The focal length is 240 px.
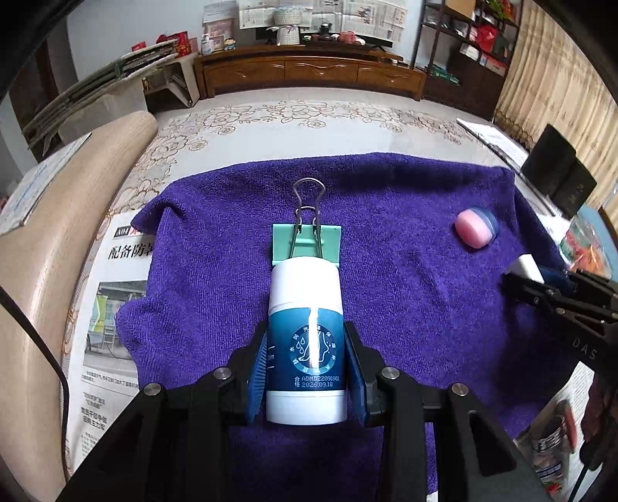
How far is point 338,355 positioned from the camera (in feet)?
0.292

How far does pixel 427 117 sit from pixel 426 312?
14.50 inches

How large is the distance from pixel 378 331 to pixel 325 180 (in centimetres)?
10.9

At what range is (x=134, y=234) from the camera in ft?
0.538

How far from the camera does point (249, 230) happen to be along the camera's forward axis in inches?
6.12

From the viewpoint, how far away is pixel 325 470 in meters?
0.085

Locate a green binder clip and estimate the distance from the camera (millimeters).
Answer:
[307, 243], 138 millimeters

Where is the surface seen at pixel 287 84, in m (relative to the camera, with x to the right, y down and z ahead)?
(-0.135, -1.373, 1.370)

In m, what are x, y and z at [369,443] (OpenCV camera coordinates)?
(0.032, 0.088, 0.093)

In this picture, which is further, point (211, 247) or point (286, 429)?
point (211, 247)

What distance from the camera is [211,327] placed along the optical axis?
4.79 inches

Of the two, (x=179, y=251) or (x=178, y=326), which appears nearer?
(x=178, y=326)

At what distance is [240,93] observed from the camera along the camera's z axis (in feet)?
4.473

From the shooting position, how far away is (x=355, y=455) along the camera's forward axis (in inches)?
3.51

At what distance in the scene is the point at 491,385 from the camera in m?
0.104

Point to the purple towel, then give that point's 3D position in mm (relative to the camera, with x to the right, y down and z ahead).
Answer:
(406, 301), at (61, 20, 134)

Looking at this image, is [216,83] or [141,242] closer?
[141,242]

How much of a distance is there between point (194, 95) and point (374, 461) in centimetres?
198.8

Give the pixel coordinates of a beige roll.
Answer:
[43,239]

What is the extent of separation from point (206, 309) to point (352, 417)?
0.098 metres
